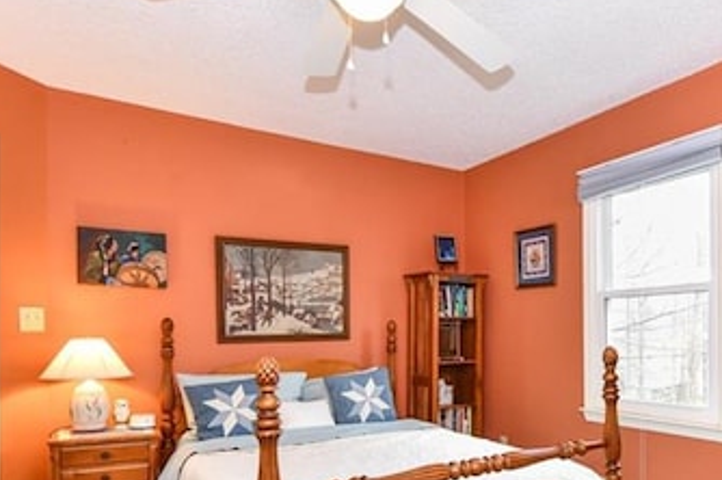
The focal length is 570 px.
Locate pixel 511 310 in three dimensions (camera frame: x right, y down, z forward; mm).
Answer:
(1130, 522, 4124)

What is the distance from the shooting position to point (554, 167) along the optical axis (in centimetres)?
384

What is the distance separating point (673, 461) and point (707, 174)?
1.56 m

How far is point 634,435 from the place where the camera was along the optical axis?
2.96 meters

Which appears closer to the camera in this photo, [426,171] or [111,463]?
[111,463]

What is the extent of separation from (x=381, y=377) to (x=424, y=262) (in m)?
1.20

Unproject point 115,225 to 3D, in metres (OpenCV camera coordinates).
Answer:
(-1.38, -0.04, 3.81)

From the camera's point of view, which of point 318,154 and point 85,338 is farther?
point 318,154

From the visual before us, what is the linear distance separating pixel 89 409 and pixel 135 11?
1.95m

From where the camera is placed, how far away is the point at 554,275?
3716 mm

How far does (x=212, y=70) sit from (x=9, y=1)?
0.82 m

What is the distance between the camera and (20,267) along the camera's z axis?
3.48 metres

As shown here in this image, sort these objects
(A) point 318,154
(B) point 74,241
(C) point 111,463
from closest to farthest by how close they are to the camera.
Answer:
(C) point 111,463, (B) point 74,241, (A) point 318,154

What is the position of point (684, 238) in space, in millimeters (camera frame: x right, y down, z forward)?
(1784, -22, 2907)

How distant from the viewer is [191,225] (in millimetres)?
3964

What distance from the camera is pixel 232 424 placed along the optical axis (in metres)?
3.25

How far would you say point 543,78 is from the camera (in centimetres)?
311

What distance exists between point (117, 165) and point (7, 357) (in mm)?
1227

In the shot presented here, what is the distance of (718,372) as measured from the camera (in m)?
2.53

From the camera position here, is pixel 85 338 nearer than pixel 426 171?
Yes

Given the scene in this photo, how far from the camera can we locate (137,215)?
387cm

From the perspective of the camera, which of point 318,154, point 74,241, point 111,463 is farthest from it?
point 318,154

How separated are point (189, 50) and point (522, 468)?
250 centimetres
